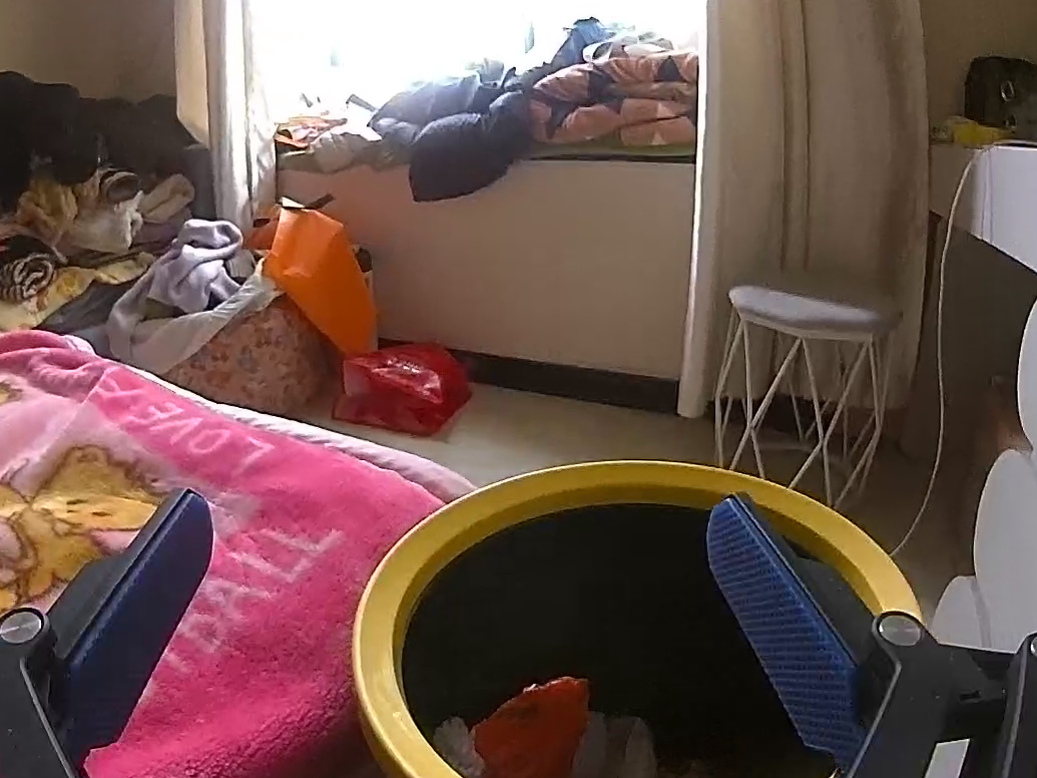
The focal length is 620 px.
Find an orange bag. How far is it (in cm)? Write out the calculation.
Position in the image: (312, 264)
Endpoints: (279, 223), (375, 325)
Apparent span = √((375 - 279)² + (325 - 223)²) = 140 px
True span ≈ 39.2 cm
Distance from the camera = focal length × true span / apparent span = 620 × 39.2 / 140 = 173.6 cm
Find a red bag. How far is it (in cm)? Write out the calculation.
Position in the image: (412, 386)
Endpoints: (342, 374), (469, 398)
Apparent span = √((469 - 342)² + (398 - 374)²) = 129 px
True span ≈ 35.1 cm
Distance from the camera = focal length × true span / apparent span = 620 × 35.1 / 129 = 168.7 cm
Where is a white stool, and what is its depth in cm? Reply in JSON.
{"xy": [807, 309], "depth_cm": 92.5}
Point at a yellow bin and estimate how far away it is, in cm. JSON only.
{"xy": [578, 571], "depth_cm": 35.9}
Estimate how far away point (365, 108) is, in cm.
212.1
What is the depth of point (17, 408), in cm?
54.2
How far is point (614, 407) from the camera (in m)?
1.598
